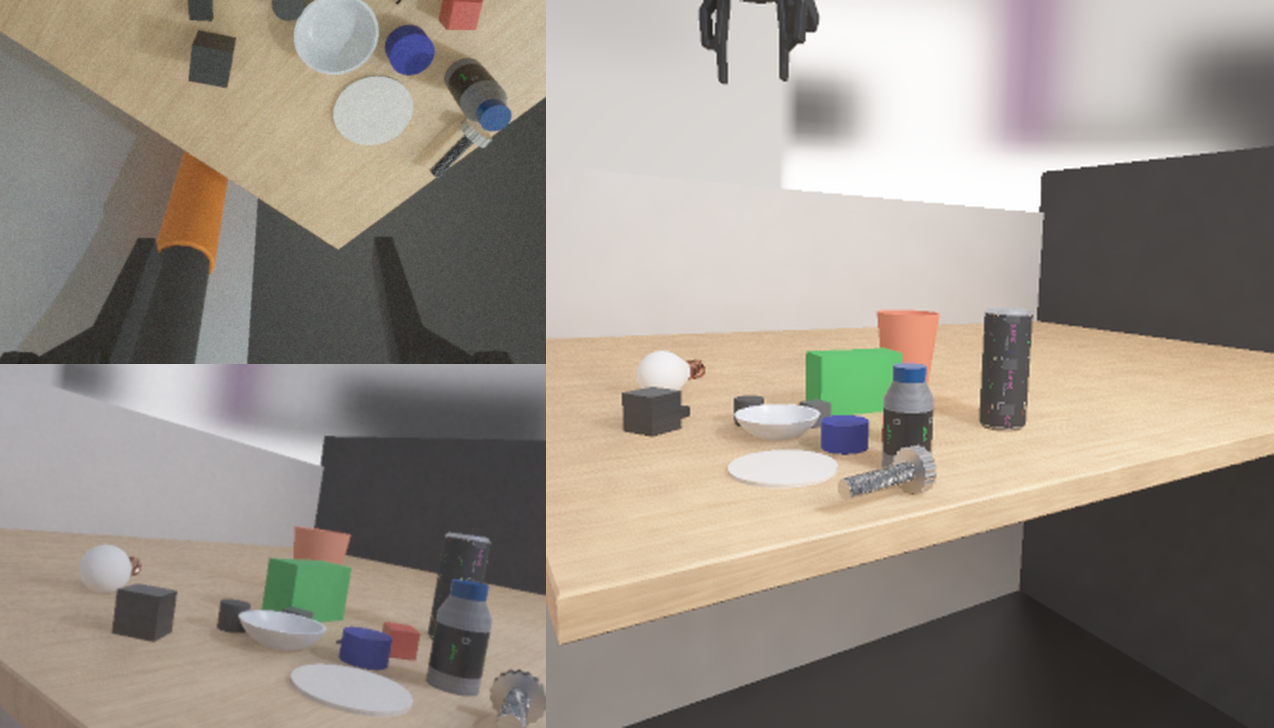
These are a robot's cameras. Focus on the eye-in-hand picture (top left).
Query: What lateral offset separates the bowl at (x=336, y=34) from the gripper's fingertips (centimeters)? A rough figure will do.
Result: Roughly 5 centimeters right.
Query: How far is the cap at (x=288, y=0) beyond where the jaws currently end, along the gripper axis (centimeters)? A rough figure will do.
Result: Estimated 34 centimeters.
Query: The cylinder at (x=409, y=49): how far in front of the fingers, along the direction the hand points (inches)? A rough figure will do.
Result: 14 inches in the pointing direction.
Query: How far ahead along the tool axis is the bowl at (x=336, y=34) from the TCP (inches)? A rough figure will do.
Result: 14 inches more.
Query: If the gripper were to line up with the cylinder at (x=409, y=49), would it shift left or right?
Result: Should be right.
